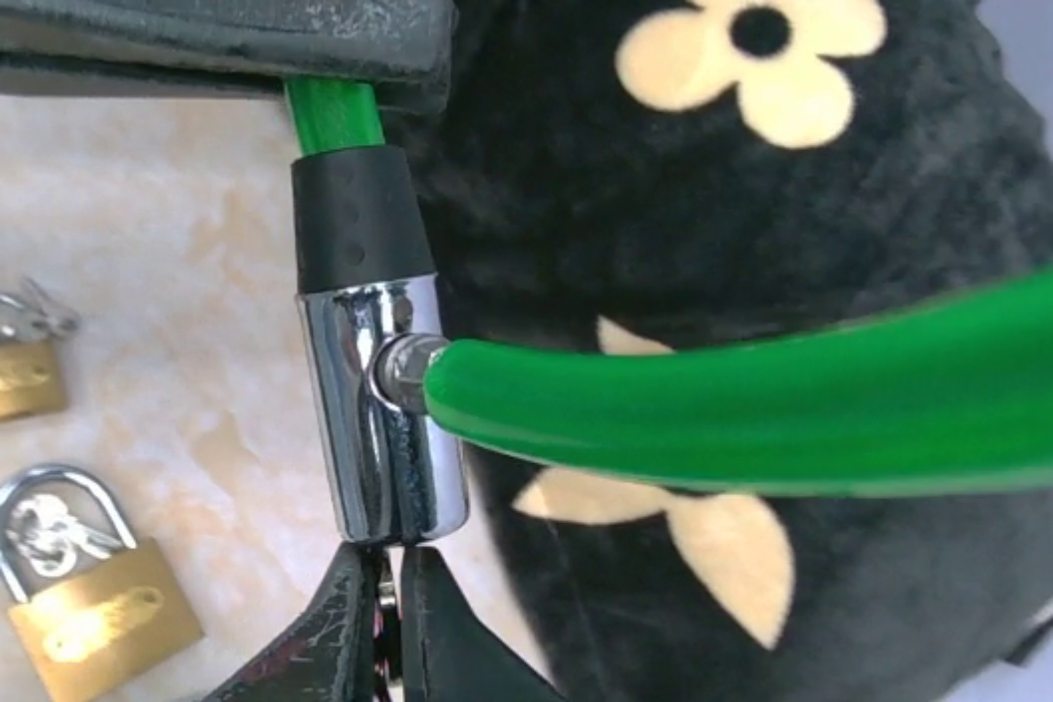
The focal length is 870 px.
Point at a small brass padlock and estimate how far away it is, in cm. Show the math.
Location: (108, 623)
Endpoints: (25, 472), (132, 675)
Size in the image = √((132 − 25)² + (675 − 472)²) = 229 px
Physical size ≈ 9.9 cm
Distance = focal length × physical size / size in the image = 870 × 9.9 / 229 = 37.6 cm
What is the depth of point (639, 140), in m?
0.355
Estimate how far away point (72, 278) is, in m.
0.409
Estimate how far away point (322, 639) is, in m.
0.099
